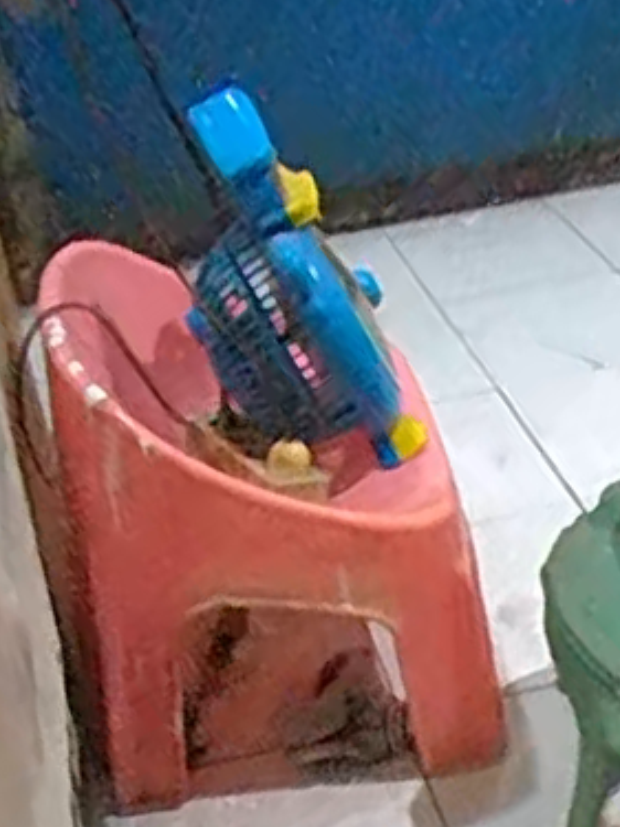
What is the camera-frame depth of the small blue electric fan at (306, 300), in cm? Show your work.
Opposite edges: (210, 93), (389, 469)
Physical size across the view ≈ 36.4 cm
Size in pixels = √((389 − 210)² + (469 − 93)²) = 416 px
Focal length ≈ 1270 px
Depth = focal length × physical size ÷ size in pixels = 1270 × 36.4 ÷ 416 = 111.1 cm
